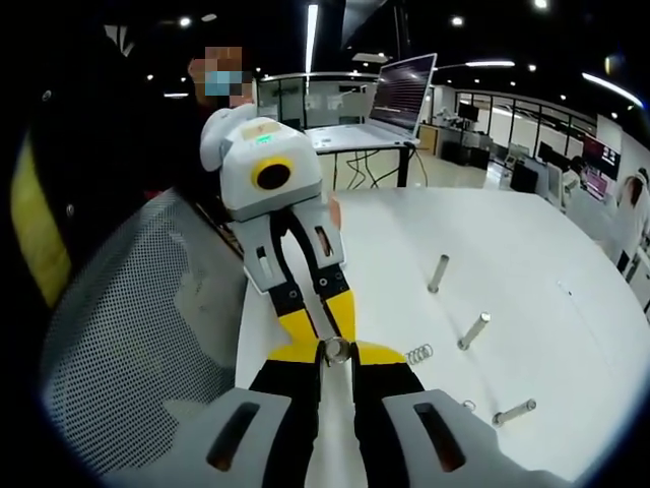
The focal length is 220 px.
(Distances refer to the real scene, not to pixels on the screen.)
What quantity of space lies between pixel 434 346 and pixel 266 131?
0.262 m

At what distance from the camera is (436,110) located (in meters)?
4.724

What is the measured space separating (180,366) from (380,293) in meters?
0.259

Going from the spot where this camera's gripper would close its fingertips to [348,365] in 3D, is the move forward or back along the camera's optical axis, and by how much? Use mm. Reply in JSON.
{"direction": "forward", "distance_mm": 74}

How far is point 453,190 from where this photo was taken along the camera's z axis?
1.936 ft

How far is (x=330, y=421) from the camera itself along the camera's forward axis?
0.150 metres

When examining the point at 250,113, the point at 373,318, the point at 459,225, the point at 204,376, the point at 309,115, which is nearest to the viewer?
the point at 250,113

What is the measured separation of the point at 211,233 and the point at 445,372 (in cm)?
34.4

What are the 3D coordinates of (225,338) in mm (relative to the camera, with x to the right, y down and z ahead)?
(-136, 113, 231)

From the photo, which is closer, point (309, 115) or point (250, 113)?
point (250, 113)

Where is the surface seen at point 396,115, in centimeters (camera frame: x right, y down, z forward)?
(17.4, -36.6, 49.1)

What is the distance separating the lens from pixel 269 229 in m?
0.166

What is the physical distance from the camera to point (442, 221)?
435 mm

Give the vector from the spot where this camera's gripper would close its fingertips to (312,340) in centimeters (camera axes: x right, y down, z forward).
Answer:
(-1.9, 0.3, 1.6)

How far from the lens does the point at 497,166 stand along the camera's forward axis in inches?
151.11

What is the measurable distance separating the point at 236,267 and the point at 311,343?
0.770 feet

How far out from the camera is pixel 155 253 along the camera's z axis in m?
0.174

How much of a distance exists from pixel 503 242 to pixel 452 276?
0.684 feet

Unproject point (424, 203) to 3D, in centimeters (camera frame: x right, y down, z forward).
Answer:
(22.9, -11.3, 50.1)

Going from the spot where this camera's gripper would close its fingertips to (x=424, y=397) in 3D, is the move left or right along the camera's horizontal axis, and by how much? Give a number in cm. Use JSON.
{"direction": "right", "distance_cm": 2.6}

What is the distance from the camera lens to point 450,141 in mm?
3669

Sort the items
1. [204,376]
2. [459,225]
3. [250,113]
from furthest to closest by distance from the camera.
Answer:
[459,225] → [204,376] → [250,113]

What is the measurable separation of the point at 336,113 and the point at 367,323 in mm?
6000

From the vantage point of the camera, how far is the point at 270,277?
15.3 centimetres

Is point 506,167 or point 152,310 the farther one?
point 506,167

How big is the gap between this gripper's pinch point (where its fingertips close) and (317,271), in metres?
0.057

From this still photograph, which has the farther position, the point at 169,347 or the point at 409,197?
the point at 409,197
